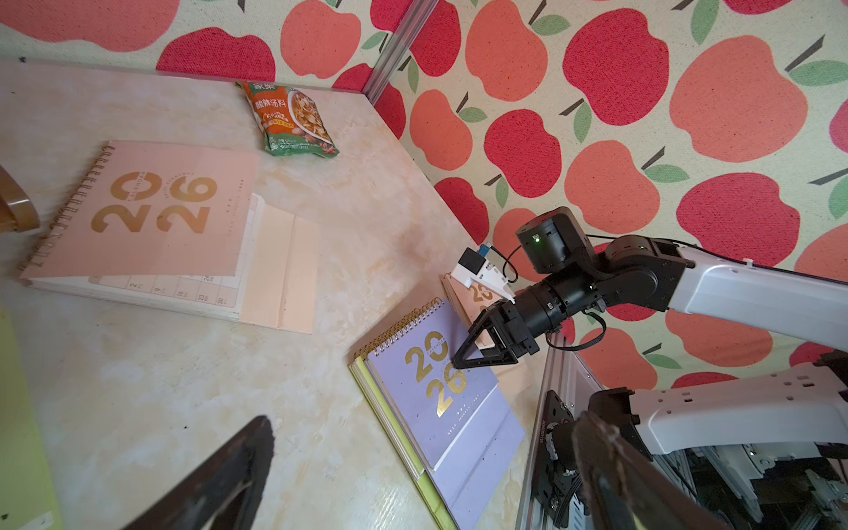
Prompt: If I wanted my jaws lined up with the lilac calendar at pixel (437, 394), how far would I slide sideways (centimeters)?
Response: Probably 2.3 cm right.

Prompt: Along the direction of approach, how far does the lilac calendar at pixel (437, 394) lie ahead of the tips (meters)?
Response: Around 0.191 m forward.

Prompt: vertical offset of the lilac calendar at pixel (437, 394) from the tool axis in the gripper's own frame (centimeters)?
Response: Shift 21.3 cm down.

